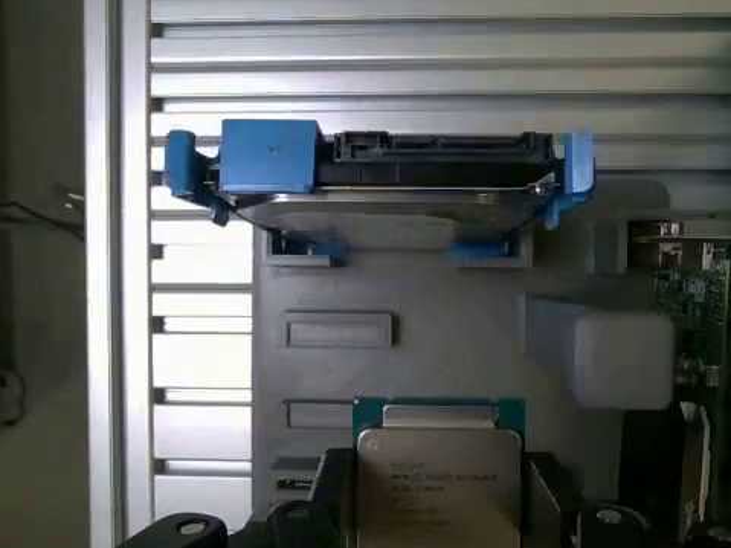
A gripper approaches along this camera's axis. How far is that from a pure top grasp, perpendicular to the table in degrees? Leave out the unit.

5

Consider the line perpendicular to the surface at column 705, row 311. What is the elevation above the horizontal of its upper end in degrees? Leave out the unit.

10

